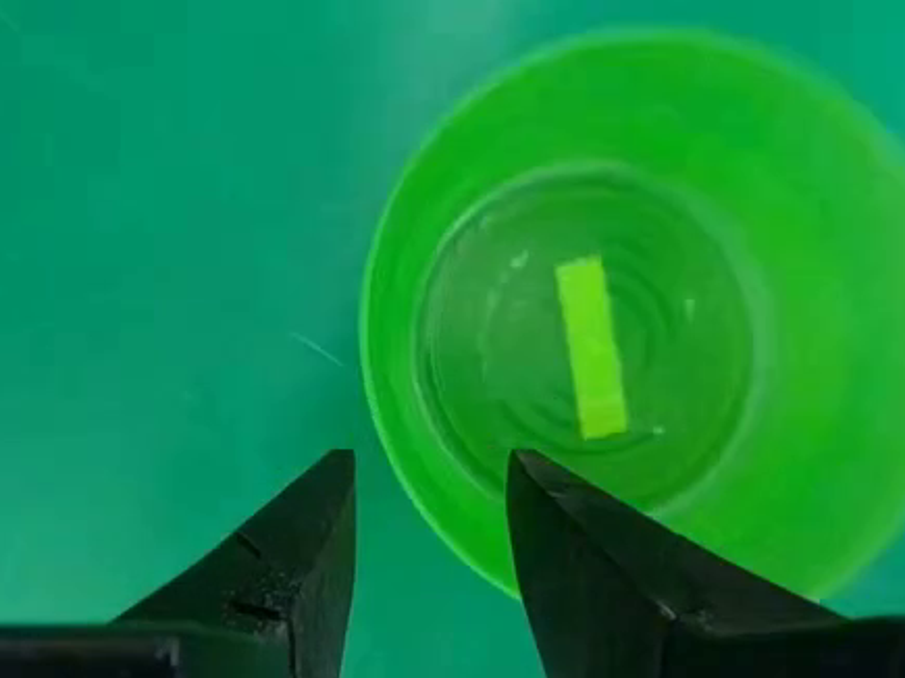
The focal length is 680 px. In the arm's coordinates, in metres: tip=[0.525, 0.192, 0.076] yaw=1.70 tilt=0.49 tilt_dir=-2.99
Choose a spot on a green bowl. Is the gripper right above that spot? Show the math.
Green bowl: at (658, 163)
Going straight down, the gripper lands at: (434, 483)
Offset right in the image ≈ 0.056 m
Offset up in the image ≈ 0.078 m
Image right, in the arm's axes = (cos(yaw), sin(yaw)) = (cos(1.70), sin(1.70)) = (-0.129, 0.992)
Image up, in the arm's axes = (-sin(yaw), cos(yaw)) = (-0.992, -0.129)
Move = offset right * image right + offset up * image up = 0.056 * (-0.129, 0.992) + 0.078 * (-0.992, -0.129) = (-0.085, 0.045) m
New position = tip + move = (0.525, 0.192) + (-0.085, 0.045) = (0.440, 0.237) m
Length of the move = sqrt((-0.085)^2 + 0.045^2) = 0.096 m
Lined up (within 0.02 m)? 0.096 >= 0.02, so no
